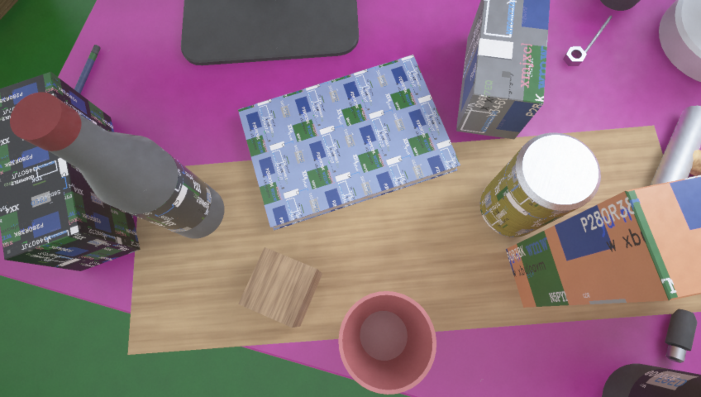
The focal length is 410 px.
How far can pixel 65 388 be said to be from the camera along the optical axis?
3.287 feet

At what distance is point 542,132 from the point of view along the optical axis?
466mm

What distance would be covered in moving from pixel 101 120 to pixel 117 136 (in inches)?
8.39

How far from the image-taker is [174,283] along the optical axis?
1.440 feet

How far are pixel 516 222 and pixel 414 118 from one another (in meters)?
0.16

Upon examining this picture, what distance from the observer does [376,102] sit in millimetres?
467

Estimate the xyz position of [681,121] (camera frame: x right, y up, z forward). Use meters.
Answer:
(0.355, 0.083, 0.444)

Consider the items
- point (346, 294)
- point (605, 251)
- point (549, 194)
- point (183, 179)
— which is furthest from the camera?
point (346, 294)

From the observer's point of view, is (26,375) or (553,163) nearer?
(553,163)

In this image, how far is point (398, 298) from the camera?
0.34m

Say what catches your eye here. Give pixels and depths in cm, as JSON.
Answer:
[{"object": "nut", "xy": [577, 54], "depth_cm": 48.6}, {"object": "bottle", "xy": [121, 167], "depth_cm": 29.3}, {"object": "box", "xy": [617, 251], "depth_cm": 24.7}, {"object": "cup", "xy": [387, 342], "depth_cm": 40.9}]

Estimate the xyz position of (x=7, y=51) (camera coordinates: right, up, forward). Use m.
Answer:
(-1.059, 0.453, 1.276)

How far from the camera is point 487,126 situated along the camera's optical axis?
1.463 ft

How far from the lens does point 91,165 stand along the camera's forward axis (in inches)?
10.84

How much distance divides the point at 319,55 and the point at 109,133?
11.07 inches

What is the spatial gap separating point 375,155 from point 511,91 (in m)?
0.15

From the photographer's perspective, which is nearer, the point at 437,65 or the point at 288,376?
the point at 437,65

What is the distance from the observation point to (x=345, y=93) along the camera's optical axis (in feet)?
1.55
